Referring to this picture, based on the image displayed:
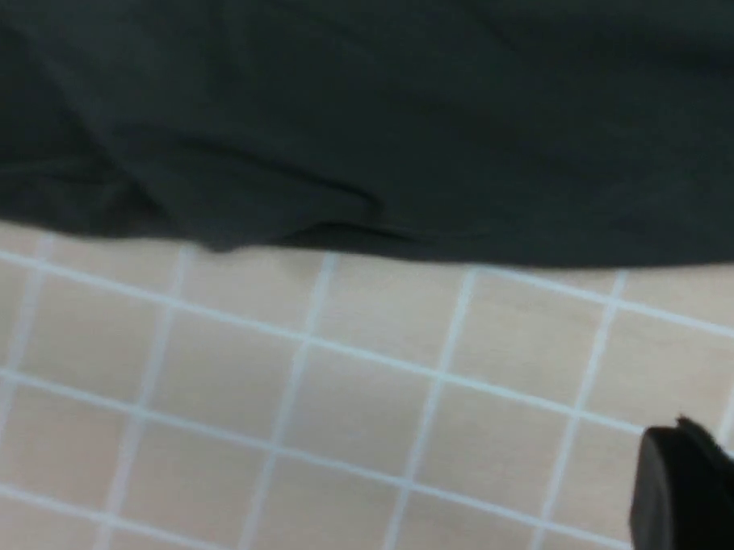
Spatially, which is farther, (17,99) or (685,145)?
(17,99)

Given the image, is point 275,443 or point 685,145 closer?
point 685,145

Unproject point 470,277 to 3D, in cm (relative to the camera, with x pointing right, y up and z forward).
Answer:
(3.3, -0.1, 23.5)

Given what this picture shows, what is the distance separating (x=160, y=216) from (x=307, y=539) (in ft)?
0.385

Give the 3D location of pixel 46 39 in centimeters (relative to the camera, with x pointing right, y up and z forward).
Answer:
(-10.4, 7.7, 25.3)

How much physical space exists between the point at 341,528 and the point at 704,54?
19.1 centimetres

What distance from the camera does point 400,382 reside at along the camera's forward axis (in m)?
0.239

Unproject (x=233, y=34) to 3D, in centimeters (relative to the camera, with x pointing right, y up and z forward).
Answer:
(-4.2, 7.7, 24.4)

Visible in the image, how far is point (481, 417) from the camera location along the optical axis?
23.6 centimetres

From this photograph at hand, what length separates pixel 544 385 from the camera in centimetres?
23.2

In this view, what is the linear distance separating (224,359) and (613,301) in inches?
5.06

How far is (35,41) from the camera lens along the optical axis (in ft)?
0.832

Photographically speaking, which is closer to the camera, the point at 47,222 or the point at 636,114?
the point at 636,114

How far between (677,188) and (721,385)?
6.4 centimetres

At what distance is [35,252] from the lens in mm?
256

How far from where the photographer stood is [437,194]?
0.233 meters

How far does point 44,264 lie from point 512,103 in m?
0.162

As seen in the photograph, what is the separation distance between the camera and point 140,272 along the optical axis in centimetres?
25.1

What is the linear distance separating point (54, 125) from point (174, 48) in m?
0.047

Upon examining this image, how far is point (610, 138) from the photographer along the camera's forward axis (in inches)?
8.84

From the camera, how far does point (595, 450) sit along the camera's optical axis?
9.09 inches
